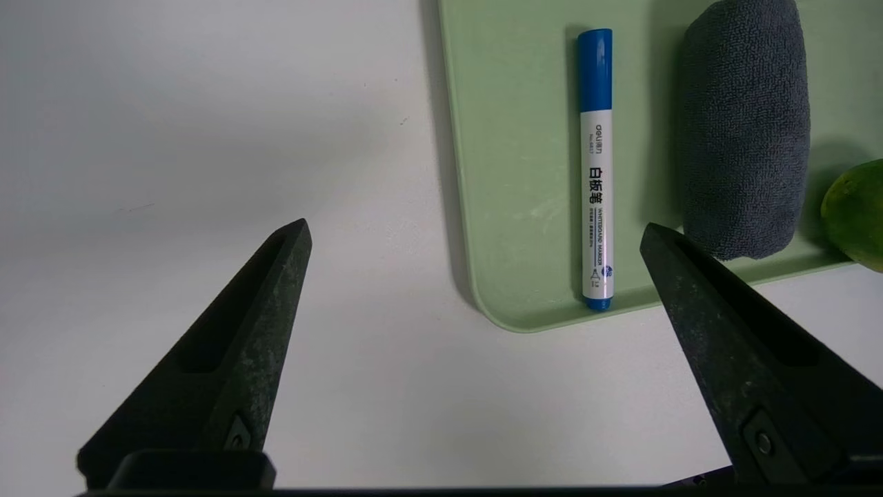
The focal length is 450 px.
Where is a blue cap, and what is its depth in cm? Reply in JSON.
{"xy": [596, 40], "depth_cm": 21.3}
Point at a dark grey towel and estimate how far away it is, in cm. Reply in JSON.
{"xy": [743, 97], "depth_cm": 20.7}
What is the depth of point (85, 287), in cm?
20.4
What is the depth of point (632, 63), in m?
0.23
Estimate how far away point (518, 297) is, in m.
0.25
